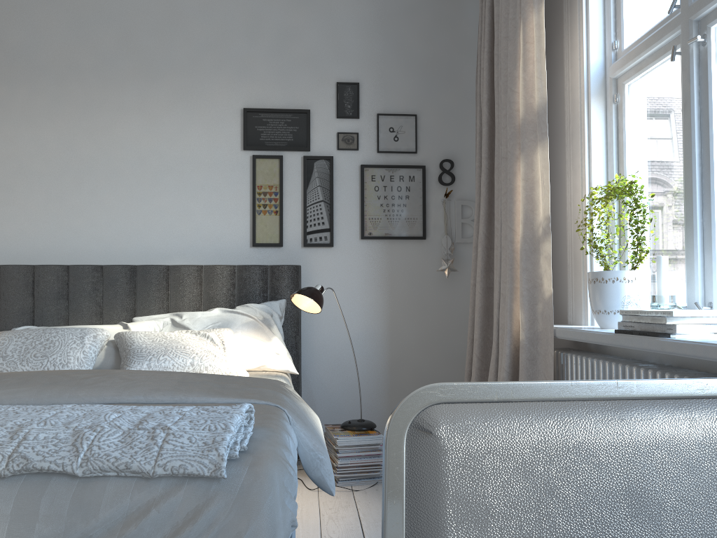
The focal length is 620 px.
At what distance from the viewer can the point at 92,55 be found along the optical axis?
3357 mm

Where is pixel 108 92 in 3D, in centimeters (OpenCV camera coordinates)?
(-135, -101, 336)

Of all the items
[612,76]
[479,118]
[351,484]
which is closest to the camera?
[612,76]

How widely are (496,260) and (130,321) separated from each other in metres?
1.85

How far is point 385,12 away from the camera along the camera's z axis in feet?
11.5

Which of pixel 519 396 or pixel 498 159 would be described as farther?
pixel 498 159

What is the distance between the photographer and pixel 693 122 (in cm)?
198

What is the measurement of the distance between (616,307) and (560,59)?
1.26 metres

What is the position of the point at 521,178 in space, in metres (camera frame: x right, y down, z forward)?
(0.68, -0.42, 2.58)

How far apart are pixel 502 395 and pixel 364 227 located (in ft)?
9.89

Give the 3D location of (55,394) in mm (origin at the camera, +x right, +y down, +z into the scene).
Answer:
(-930, 351, 1906)

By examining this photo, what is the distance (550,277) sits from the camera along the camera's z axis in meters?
2.43

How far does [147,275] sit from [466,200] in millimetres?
1771

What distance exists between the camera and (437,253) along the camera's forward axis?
3.49 m

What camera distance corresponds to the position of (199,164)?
11.1 ft

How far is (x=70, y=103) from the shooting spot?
11.0 feet

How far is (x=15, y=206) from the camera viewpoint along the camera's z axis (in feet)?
10.8

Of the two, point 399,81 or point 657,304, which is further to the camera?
point 399,81

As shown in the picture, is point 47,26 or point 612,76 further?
point 47,26

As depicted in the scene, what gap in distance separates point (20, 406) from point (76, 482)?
1.27ft

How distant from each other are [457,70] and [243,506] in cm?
294

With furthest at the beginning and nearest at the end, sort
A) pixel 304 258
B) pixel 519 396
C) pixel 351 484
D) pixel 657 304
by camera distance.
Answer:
pixel 304 258
pixel 351 484
pixel 657 304
pixel 519 396

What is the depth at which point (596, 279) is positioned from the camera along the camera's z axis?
2.24 m
